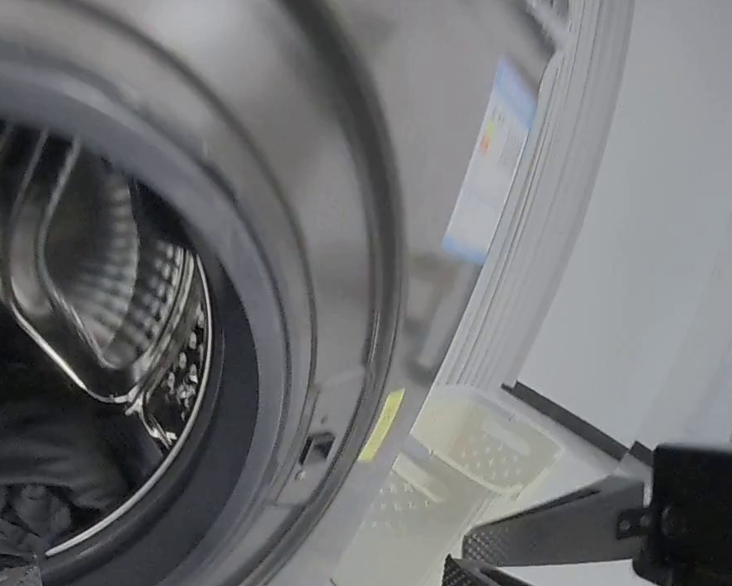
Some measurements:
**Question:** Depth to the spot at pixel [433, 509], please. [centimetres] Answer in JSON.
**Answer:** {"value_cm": 56.5}

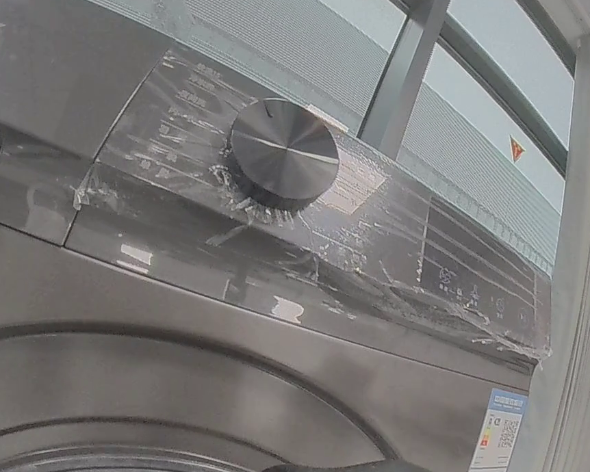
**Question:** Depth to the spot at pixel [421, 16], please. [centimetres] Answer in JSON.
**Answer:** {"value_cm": 117.7}

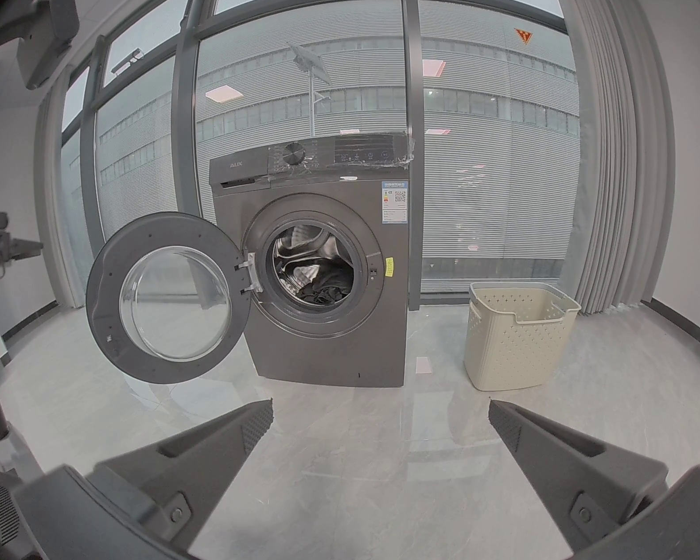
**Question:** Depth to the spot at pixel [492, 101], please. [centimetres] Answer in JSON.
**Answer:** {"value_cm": 93.7}

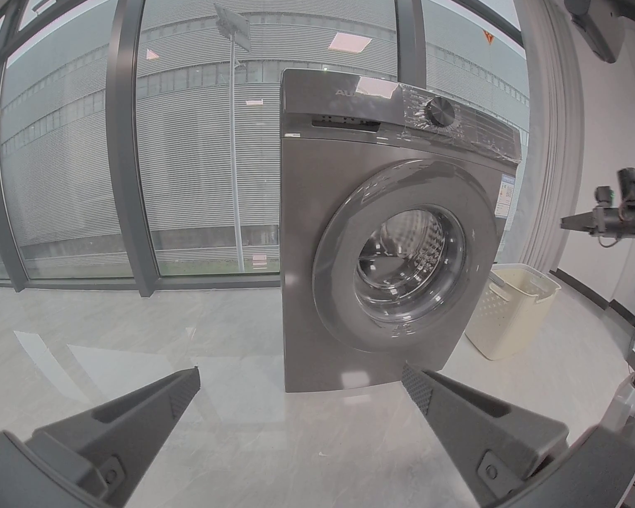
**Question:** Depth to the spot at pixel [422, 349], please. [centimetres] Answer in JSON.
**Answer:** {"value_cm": 60.7}

